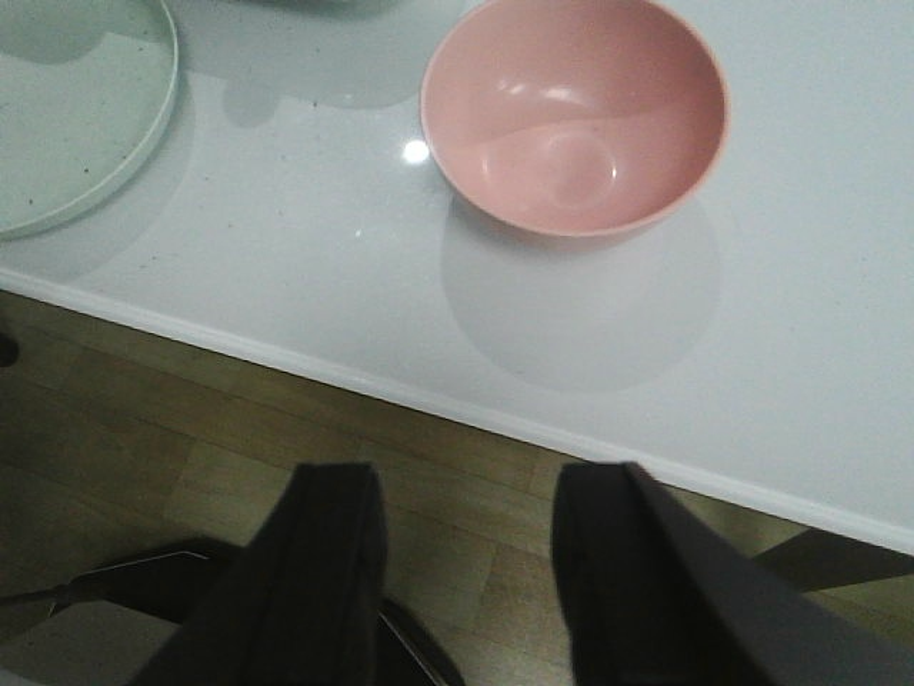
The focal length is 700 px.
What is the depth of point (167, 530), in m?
1.070
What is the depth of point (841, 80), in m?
0.380
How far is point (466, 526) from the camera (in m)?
1.059
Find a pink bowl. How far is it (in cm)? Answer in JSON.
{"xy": [576, 113], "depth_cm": 36.7}
